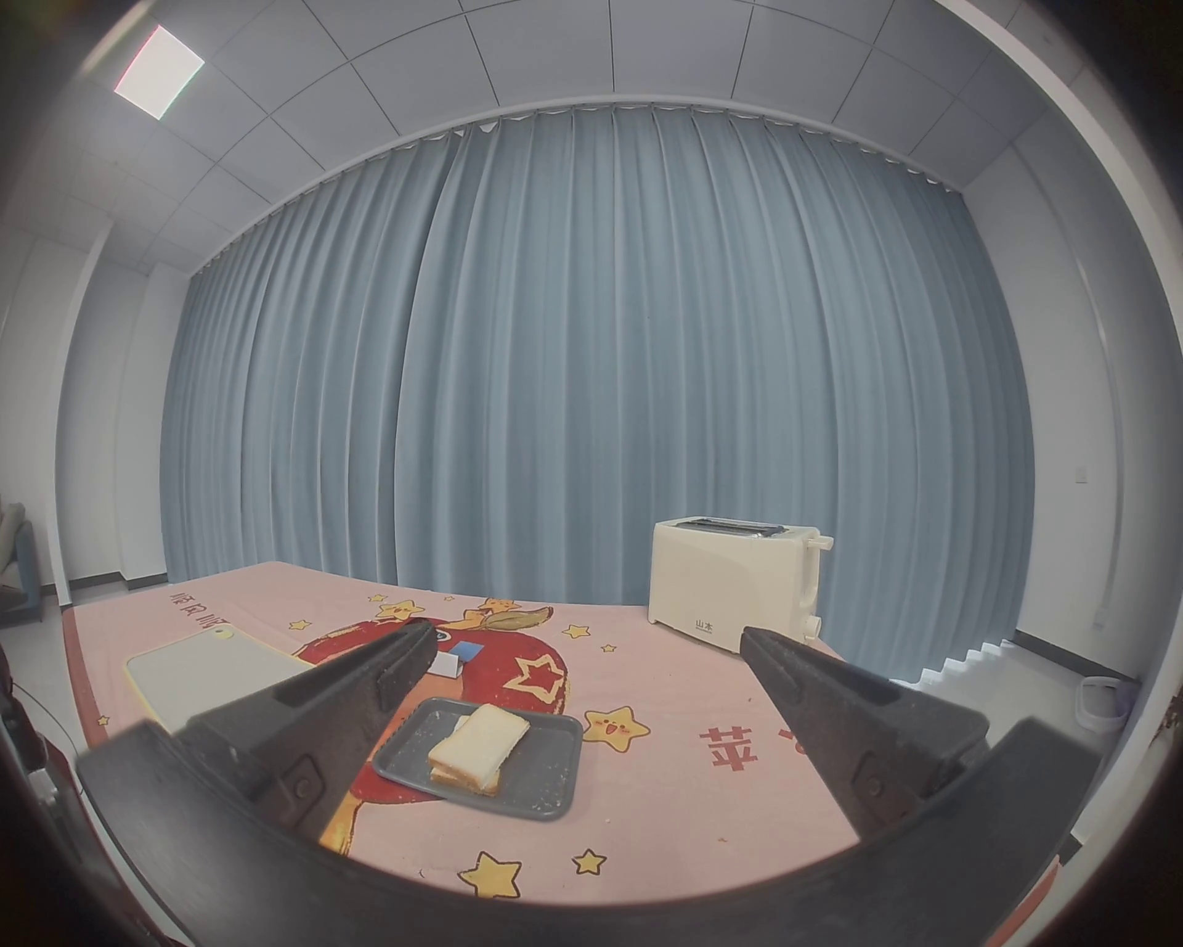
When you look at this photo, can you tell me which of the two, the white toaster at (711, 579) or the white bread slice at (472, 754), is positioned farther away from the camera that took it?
I think the white toaster.

